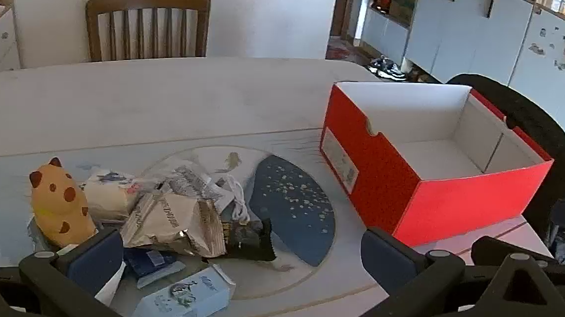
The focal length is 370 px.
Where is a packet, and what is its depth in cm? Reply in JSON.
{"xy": [170, 222], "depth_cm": 35.3}
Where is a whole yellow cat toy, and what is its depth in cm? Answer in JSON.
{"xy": [63, 217], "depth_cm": 27.5}
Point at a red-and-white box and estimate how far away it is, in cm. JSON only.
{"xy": [429, 162], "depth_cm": 54.6}
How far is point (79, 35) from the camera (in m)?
1.27
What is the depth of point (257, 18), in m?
1.44
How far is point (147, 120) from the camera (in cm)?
57.0
